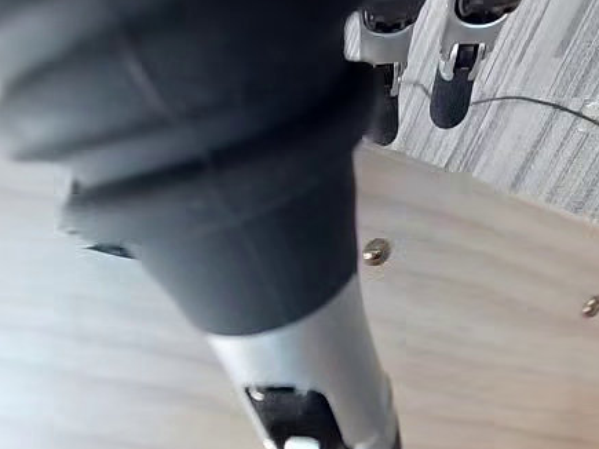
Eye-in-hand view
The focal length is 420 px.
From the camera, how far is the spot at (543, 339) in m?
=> 0.182 m
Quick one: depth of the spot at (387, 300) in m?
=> 0.153 m
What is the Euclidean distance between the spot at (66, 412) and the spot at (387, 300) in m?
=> 0.111 m
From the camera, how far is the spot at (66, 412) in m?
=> 0.129 m
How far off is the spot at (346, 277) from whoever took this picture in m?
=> 0.065 m
